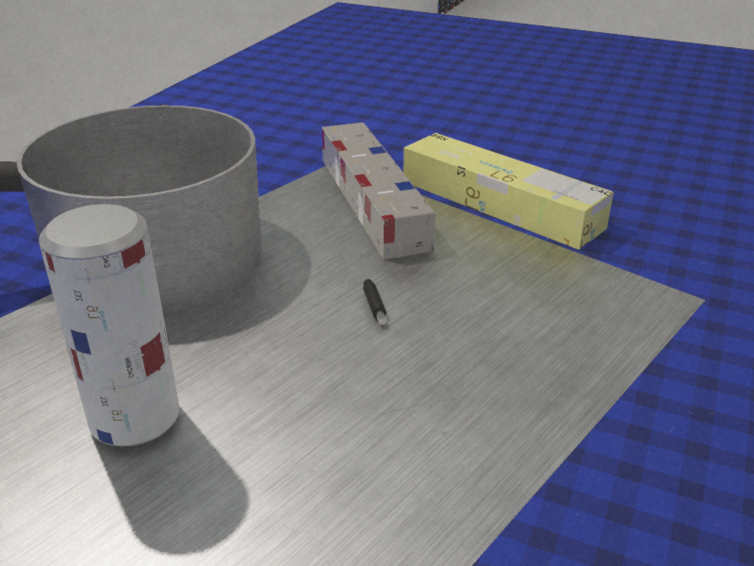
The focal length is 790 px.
Estimate the distance from the camera to the pot at column 153, row 158. Around 0.675 m
What's the camera's distance to the point at column 32, row 173? Around 0.587 m
How far off is the can at column 112, row 322 from whoever took this picture? Around 0.406 m
Which is further into the scene, the point at column 511, row 191 or the plug at column 374, row 301? The point at column 511, row 191
